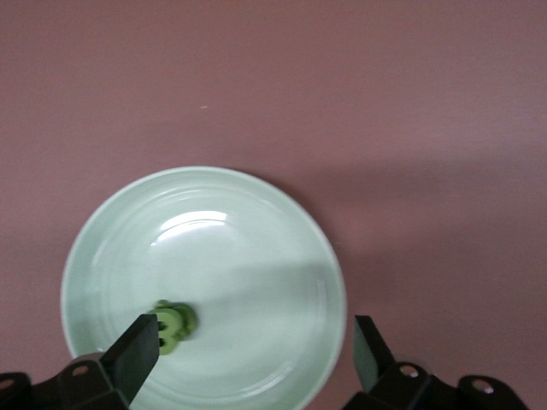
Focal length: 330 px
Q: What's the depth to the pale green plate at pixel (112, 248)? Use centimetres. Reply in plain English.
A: It's 24.7 cm away.
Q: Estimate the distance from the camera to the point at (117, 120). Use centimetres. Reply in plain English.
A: It's 25.0 cm away.
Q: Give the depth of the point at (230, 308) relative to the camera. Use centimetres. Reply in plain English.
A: 25.3 cm.
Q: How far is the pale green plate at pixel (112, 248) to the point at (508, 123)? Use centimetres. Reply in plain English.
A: Around 30.7 cm, point to point.
